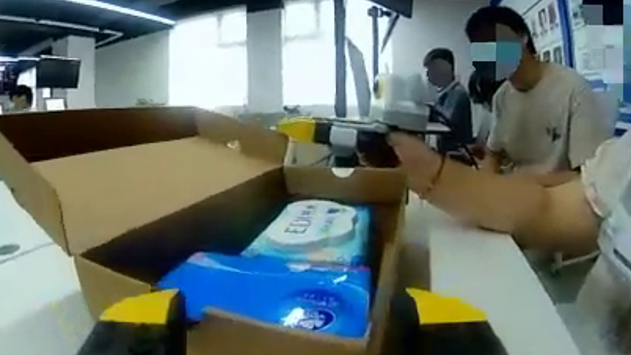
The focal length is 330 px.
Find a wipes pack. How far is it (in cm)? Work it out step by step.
Position in the image: (316, 231)
Opposite edges: (268, 226), (368, 236)
Span in the image = √((368 − 268)² + (236 − 226)²) = 100 px
Real span ≈ 8.6 cm
Distance from the camera = focal length × real span / span in the image = 330 × 8.6 / 100 = 28.4 cm
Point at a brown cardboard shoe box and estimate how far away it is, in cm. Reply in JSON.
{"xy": [148, 186], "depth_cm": 25.3}
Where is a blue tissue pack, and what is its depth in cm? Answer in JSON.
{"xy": [322, 299], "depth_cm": 16.1}
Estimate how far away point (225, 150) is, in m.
0.422
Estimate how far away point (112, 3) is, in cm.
401.7
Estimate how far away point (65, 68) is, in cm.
298.0
